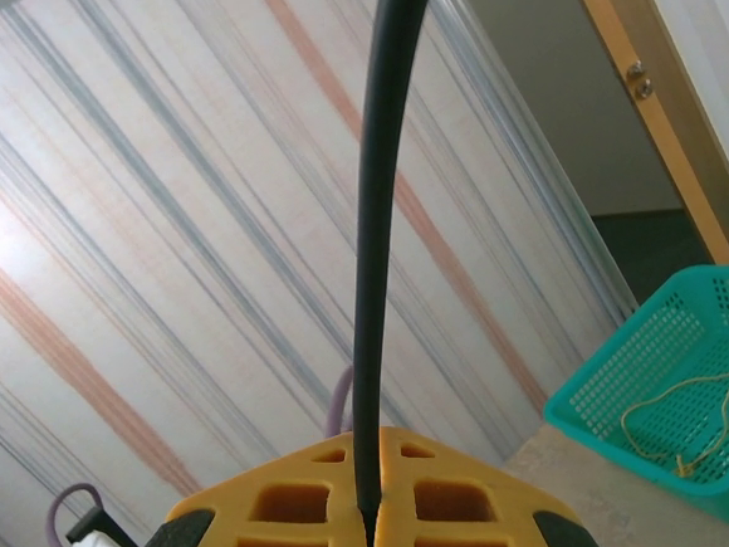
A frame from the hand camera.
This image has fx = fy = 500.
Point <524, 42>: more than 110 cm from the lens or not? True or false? true
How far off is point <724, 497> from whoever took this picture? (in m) Depth: 0.466 m.
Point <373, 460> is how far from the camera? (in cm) The depth is 7.0 cm.
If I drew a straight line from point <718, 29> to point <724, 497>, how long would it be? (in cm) Around 53.8 cm.
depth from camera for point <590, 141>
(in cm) It's roughly 267.5 cm from the lens.
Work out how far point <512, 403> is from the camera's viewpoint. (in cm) It's 88.6 cm away.
